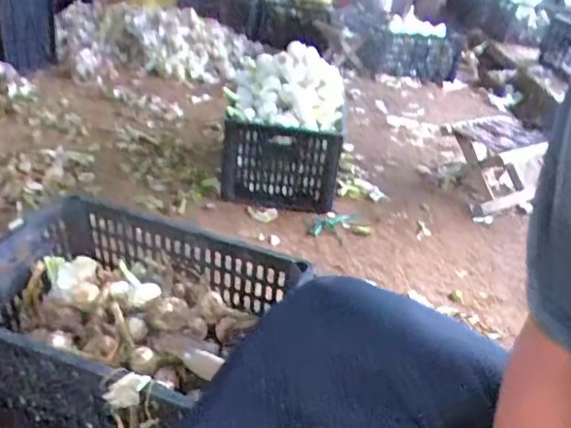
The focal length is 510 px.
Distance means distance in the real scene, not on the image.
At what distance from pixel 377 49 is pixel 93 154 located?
5.585 ft

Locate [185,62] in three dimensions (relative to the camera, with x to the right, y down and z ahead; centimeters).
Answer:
(-53.5, -81.1, 274.5)

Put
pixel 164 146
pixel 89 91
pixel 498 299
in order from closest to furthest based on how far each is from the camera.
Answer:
pixel 498 299 → pixel 164 146 → pixel 89 91

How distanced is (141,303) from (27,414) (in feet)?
0.690

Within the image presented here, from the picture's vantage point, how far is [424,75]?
251.5cm

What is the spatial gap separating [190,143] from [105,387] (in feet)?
3.855

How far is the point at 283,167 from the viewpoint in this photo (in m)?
1.338

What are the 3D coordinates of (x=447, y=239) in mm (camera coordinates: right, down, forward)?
(416, 67, 1315)

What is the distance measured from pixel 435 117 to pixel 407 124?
0.257 meters

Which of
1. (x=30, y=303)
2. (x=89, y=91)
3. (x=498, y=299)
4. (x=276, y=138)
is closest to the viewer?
(x=30, y=303)

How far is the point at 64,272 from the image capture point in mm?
800

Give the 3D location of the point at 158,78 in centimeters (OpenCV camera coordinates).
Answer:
(-55.6, -59.3, 224.5)

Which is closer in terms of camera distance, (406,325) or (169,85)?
(406,325)

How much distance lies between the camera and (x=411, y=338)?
0.458 m

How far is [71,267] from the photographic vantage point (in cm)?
80.3

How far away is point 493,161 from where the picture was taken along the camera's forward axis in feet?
4.650

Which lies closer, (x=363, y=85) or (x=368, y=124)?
(x=368, y=124)

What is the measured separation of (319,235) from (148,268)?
0.500m

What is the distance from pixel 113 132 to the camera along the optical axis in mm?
1662

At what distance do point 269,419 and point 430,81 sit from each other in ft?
7.616

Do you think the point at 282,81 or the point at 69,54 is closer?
the point at 282,81

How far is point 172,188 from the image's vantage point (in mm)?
1384

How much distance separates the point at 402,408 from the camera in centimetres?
45.8
